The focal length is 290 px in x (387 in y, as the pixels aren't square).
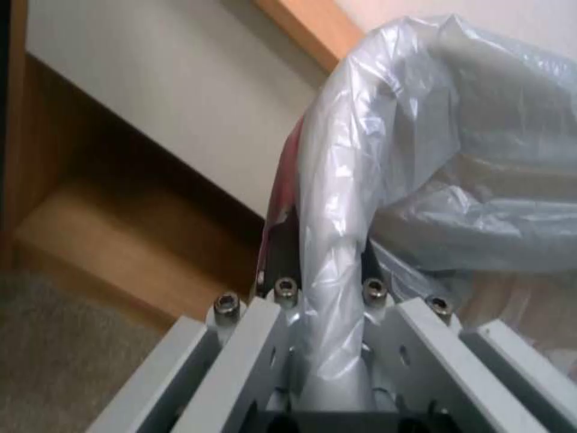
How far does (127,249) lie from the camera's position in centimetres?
46.5

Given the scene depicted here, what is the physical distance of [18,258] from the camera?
412mm

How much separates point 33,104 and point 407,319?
1.319 ft

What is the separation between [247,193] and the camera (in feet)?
1.045

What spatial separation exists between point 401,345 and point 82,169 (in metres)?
0.566

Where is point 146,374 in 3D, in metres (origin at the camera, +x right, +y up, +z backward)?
(-0.035, -0.029, -0.071)

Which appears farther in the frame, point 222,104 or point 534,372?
point 222,104

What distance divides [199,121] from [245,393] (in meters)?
0.245

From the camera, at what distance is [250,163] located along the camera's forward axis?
0.988 ft

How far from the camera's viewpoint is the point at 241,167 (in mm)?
303

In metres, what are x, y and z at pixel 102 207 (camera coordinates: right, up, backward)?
(-0.306, 0.009, -0.480)

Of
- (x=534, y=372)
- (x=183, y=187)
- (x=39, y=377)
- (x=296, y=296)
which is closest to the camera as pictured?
(x=534, y=372)

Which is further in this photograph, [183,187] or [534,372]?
[183,187]

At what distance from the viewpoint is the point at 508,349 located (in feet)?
0.246

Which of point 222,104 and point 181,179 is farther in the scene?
point 181,179

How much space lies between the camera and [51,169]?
416 millimetres

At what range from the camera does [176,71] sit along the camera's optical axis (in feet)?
0.849

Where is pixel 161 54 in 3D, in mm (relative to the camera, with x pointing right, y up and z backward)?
(-109, 104, -253)

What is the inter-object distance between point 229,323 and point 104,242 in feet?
1.459

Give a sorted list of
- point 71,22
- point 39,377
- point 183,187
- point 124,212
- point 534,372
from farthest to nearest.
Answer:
point 183,187 → point 124,212 → point 39,377 → point 71,22 → point 534,372

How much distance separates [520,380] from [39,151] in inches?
19.01

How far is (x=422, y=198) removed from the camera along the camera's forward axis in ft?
0.546

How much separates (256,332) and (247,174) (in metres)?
0.236
